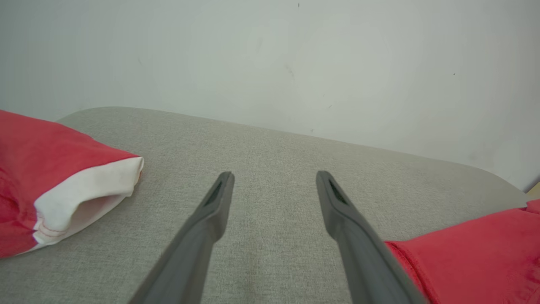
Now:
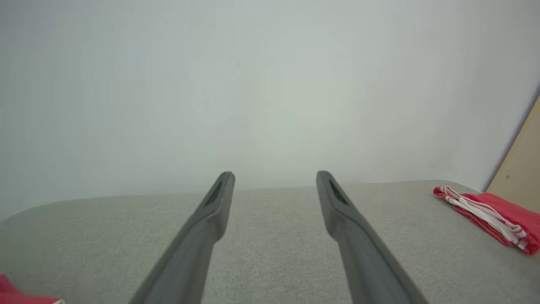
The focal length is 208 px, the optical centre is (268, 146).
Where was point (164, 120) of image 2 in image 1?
[218, 56]
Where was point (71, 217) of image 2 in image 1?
[137, 118]
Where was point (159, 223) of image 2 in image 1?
[211, 135]
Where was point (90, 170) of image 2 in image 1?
[146, 92]
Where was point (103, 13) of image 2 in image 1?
out of view
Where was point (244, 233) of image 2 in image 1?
[284, 156]
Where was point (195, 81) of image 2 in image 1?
[253, 20]
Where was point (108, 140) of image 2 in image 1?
[166, 67]
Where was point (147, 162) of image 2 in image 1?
[196, 95]
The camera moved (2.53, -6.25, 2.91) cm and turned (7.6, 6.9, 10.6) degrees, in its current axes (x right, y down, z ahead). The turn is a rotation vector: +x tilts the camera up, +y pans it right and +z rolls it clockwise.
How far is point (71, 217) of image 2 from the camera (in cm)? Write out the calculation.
Same point in image 1: (137, 118)
Lens distortion: too large to triangulate
Depth by eye ≈ 29.4 cm
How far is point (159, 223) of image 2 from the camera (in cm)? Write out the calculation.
Same point in image 1: (211, 135)
Lens distortion: small
Without the rotation = (211, 135) rotated by (-7.6, -6.9, -10.6) degrees = (184, 176)
Shift in y = 176 - 223 = -47 px
Pixels from centre = 176 - 146 = 30 px
Depth = (focal length × move down - pixels from centre × move ahead) / shift = (208 × (-6.25) - 30 × 2.91) / (-47) = (-1300 - 87.3) / (-47) = -1387.3 / (-47) = 29.5 cm
